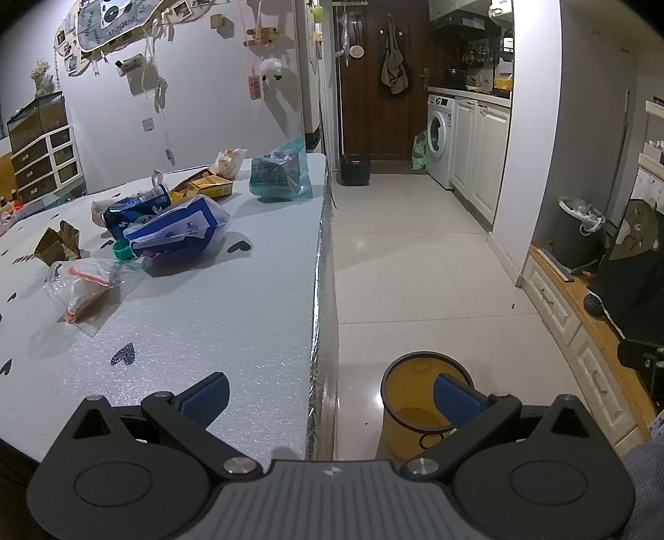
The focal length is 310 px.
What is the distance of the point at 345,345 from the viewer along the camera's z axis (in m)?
1.195

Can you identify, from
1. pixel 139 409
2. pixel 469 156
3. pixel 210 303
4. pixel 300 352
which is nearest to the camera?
pixel 139 409

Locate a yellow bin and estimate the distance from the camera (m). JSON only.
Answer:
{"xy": [415, 399], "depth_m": 0.920}

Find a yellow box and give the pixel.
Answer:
(208,189)

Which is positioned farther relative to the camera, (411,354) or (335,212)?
(335,212)

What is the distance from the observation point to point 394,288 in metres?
1.452

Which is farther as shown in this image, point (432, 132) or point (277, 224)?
point (432, 132)

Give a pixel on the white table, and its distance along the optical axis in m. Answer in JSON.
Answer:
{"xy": [233, 316], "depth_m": 0.245}

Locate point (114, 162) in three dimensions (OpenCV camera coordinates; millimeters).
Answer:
(-1013, -655, 1073)

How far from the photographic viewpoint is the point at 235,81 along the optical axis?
2.994 ft

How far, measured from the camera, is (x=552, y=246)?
121.1cm

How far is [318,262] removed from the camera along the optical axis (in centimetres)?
29.8

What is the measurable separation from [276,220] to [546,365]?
47.82 inches

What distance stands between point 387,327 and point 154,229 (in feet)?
3.508

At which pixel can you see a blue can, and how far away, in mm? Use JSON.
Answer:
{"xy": [135, 208], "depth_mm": 357}

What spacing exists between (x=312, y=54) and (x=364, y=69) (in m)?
1.952

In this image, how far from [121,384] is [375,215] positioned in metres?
2.036

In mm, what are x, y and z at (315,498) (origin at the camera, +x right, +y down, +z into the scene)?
(-3, 37, 51)

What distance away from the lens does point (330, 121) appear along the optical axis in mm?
2559

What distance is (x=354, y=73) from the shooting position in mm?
2412

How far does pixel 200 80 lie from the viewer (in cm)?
89.4

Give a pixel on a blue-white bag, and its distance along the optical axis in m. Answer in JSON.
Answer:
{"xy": [179, 231], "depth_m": 0.303}

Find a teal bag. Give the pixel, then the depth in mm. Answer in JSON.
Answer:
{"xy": [280, 175], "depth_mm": 414}
